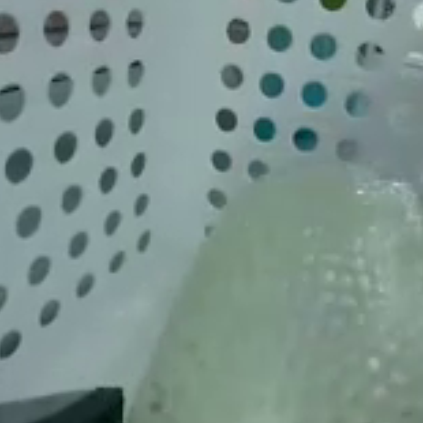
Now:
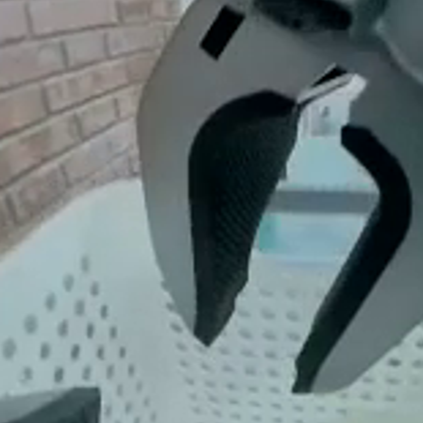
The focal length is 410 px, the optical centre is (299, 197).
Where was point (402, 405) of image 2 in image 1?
out of view
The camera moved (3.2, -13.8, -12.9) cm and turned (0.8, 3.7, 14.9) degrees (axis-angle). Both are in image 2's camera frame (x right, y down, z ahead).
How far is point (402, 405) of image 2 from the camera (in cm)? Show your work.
Match in image 1: out of view, so can't triangulate
Depth by eye ≈ 27.2 cm
